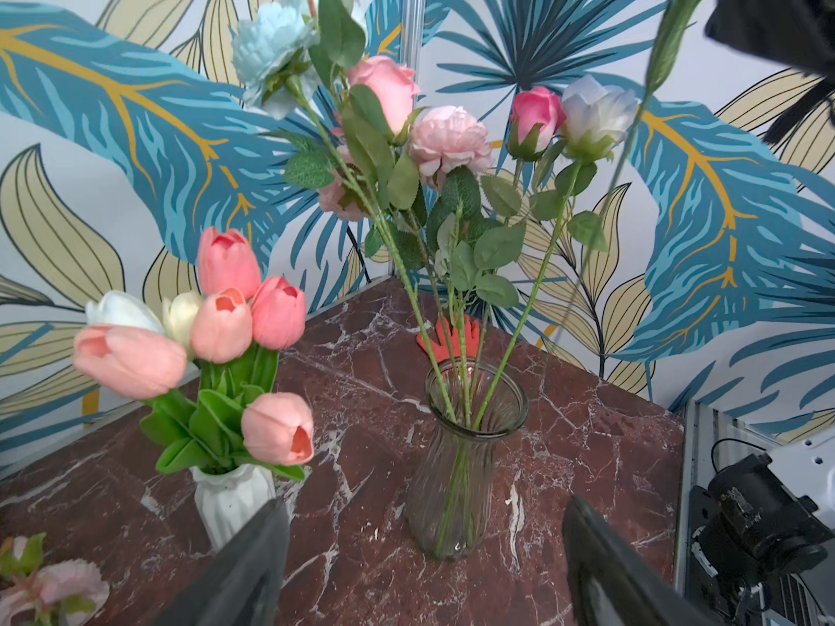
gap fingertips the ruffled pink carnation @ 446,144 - 26.4 cm
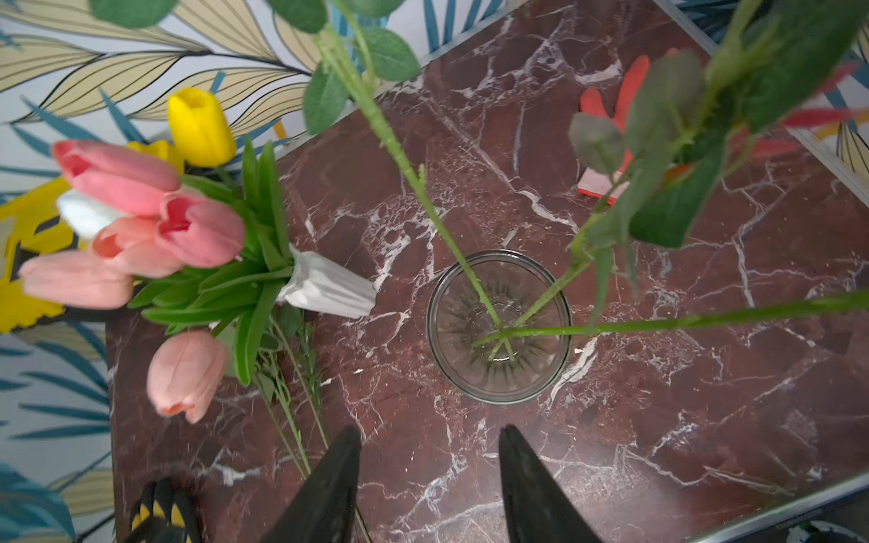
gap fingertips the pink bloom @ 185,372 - 14.9 cm
